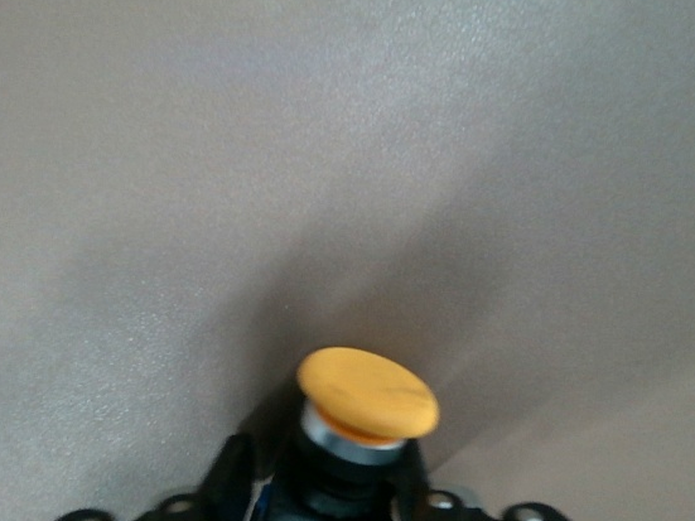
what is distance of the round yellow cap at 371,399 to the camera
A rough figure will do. That's 12 cm.
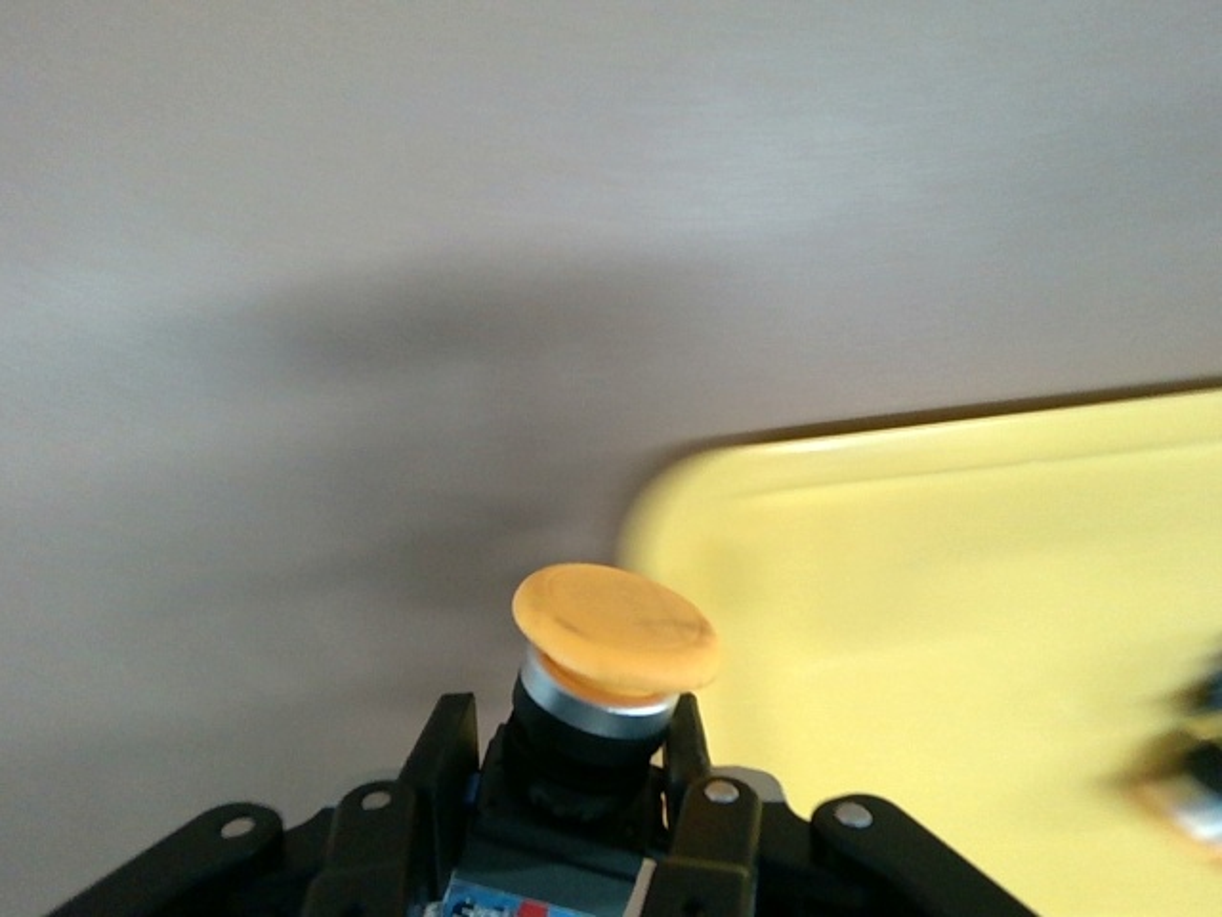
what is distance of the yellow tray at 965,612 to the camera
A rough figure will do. That's 25 cm.
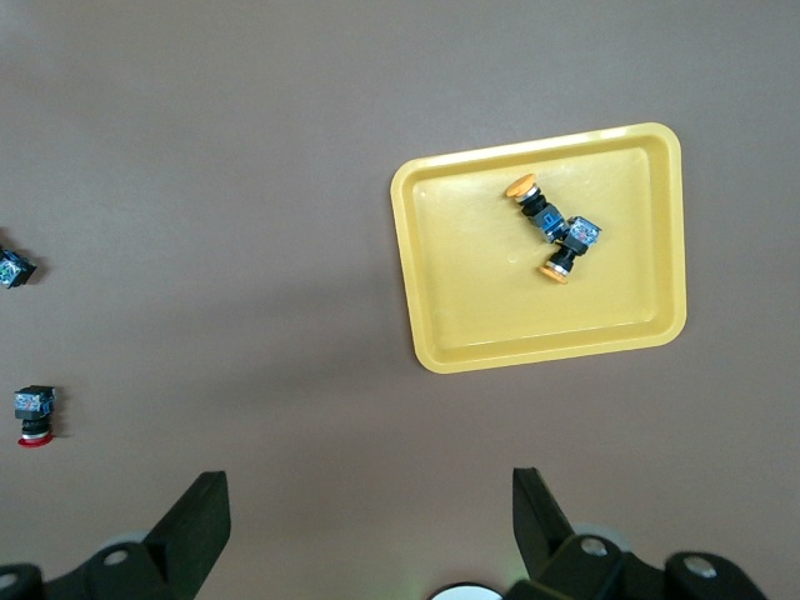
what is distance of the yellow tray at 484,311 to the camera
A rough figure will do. That's 62 cm.
